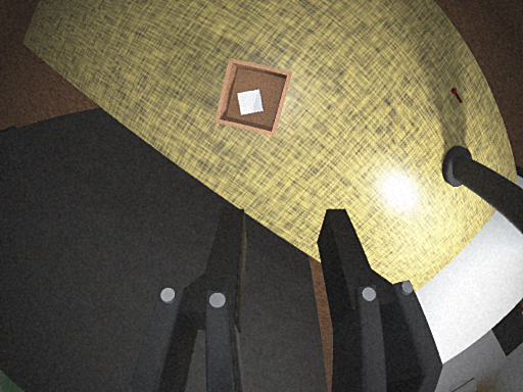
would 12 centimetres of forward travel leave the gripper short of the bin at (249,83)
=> Yes.
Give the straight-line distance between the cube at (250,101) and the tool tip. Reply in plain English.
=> The gap is 24.8 centimetres.
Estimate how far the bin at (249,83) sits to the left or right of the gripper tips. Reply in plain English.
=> Looks like 3.0 centimetres to the left.
